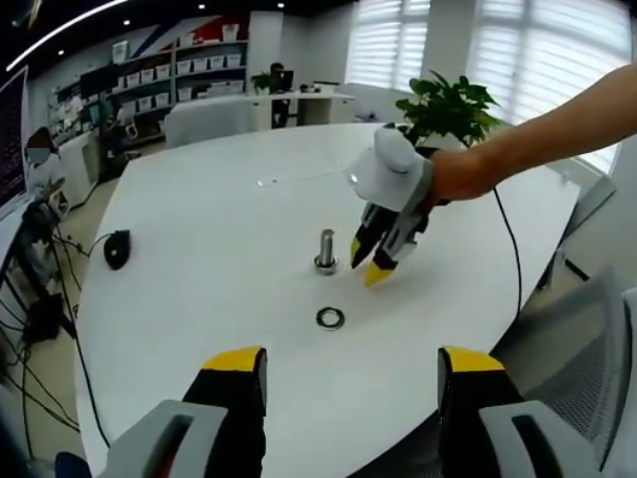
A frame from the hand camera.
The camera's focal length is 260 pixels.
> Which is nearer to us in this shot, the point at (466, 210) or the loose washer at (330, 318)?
the loose washer at (330, 318)
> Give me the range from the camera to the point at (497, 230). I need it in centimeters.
roughly 49.3 cm
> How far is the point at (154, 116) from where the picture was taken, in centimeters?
roughly 400.6 cm
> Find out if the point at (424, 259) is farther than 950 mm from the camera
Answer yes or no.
no
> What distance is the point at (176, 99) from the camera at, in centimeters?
roughly 408.1 cm
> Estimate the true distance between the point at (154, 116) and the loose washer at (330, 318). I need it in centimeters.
roughly 568.1 cm
